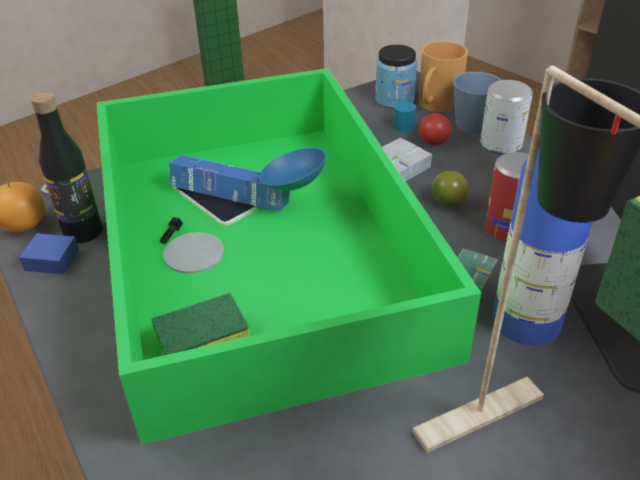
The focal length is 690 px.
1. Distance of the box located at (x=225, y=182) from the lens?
108.7 centimetres
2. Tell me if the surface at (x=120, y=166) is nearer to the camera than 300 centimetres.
Yes
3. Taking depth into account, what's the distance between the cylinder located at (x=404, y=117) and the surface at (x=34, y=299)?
70.0 centimetres
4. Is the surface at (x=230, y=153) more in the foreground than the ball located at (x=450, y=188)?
No
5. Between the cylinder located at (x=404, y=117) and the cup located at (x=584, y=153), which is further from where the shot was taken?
The cylinder
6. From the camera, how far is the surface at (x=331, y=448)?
76.2 centimetres
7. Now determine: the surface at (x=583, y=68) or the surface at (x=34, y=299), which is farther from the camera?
The surface at (x=583, y=68)
